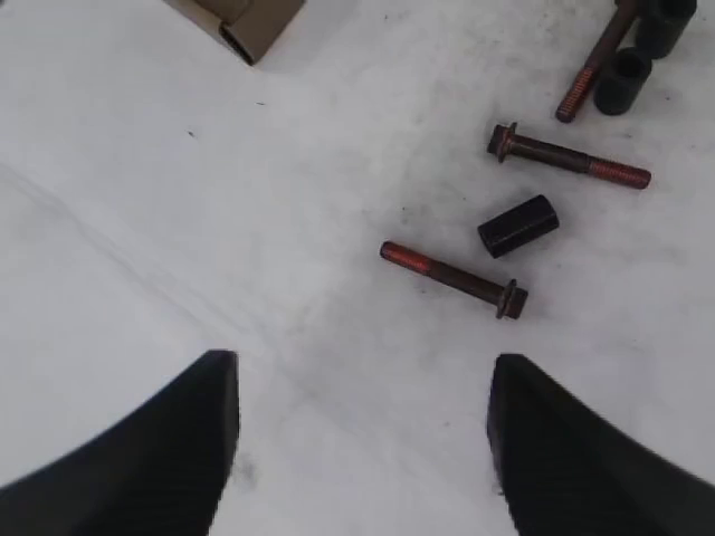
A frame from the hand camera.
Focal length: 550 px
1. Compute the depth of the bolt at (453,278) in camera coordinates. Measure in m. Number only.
0.267
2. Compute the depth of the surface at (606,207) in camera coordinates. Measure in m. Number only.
0.264
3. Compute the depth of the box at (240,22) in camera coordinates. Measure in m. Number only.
0.284
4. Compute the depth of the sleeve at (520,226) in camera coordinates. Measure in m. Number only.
0.257
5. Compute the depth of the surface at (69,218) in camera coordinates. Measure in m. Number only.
0.327
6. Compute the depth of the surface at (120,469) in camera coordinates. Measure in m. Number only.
0.072
